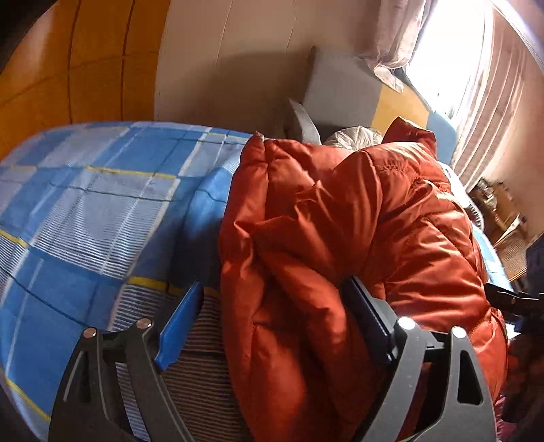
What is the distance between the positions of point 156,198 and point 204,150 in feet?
0.401

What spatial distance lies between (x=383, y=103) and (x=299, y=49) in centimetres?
54.4

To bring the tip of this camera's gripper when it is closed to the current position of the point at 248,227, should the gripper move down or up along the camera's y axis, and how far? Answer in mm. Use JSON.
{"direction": "up", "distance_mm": 35}

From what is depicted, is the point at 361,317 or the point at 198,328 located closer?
the point at 361,317

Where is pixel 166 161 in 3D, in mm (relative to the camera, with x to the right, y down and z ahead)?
(-143, -91, 256)

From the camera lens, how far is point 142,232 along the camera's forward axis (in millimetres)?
179

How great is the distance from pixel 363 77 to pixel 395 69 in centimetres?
28.2

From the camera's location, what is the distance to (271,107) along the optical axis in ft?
3.525

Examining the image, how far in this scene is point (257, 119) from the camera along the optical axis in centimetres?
112.9

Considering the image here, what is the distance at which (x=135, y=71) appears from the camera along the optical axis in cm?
68.7

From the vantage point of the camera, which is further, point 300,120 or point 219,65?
point 219,65

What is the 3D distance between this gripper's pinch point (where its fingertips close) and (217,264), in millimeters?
63

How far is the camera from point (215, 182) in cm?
24.0

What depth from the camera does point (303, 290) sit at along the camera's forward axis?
0.322ft

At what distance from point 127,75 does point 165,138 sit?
2.861ft

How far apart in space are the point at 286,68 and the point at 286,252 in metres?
1.206

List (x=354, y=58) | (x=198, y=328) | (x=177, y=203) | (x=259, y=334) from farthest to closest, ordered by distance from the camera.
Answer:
(x=354, y=58) → (x=177, y=203) → (x=198, y=328) → (x=259, y=334)

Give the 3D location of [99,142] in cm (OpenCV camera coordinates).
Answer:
(-30.0, -14.9, 25.3)

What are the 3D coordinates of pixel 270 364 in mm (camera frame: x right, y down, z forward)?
(0, 65, 85)

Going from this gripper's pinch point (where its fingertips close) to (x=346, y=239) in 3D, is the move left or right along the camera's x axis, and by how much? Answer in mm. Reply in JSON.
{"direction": "right", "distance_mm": 42}

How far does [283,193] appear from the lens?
0.465 ft

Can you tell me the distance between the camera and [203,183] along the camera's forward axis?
0.771ft

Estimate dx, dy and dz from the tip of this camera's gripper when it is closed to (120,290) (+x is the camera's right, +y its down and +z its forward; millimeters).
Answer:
(-123, 17, 5)

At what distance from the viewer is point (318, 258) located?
110 millimetres

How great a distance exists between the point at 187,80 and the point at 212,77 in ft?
0.521

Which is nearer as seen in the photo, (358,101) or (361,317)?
(361,317)

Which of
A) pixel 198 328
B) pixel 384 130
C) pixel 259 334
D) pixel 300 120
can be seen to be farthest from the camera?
pixel 384 130
